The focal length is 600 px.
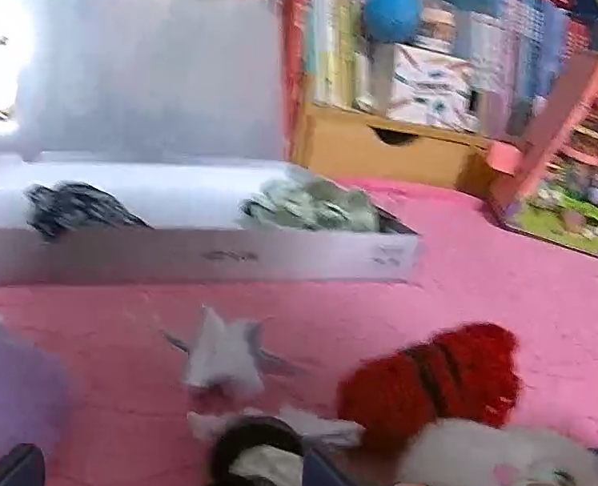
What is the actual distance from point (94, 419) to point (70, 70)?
413 mm

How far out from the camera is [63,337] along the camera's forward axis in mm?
271

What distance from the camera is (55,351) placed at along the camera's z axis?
0.26 metres

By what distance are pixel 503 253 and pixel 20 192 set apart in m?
0.47

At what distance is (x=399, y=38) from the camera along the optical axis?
2.349ft

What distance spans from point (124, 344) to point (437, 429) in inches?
6.15

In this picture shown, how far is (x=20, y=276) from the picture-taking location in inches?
12.22

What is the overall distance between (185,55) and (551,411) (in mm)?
480

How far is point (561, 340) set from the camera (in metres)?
0.40

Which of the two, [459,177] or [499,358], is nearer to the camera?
[499,358]

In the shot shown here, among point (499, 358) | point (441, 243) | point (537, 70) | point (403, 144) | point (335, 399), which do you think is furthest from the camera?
point (537, 70)

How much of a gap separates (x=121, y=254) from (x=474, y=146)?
1.898 feet

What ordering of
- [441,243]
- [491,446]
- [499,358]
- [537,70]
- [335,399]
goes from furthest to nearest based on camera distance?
[537,70]
[441,243]
[335,399]
[499,358]
[491,446]

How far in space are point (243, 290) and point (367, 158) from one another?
15.70 inches

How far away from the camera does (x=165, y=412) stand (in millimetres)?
232

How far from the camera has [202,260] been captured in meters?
0.36

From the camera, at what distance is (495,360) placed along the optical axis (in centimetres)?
24.3

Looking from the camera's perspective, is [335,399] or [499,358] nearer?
[499,358]

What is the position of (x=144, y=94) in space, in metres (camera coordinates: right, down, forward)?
(-0.148, -0.151, 0.571)

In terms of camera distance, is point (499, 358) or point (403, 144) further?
point (403, 144)

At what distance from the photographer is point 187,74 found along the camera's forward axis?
59.6 cm

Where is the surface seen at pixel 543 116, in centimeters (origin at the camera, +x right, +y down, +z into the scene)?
(32.2, -16.8, 72.6)

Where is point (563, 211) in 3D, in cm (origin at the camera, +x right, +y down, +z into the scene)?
(33.0, -4.6, 69.3)
